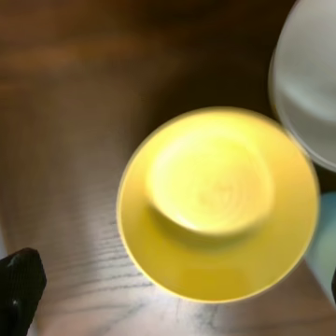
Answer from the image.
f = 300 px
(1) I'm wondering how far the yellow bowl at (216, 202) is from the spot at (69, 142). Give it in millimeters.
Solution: 111 millimeters or so.
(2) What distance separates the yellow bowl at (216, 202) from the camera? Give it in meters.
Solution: I'd say 0.215 meters.
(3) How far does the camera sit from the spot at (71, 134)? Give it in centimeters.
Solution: 21.2 centimeters or so.
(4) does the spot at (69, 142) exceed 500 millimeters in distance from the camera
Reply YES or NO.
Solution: NO
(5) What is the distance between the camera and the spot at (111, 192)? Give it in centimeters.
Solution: Estimated at 22.0 centimeters.
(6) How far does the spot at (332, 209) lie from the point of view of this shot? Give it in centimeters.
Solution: The camera is 19.9 centimeters from the spot at (332, 209).
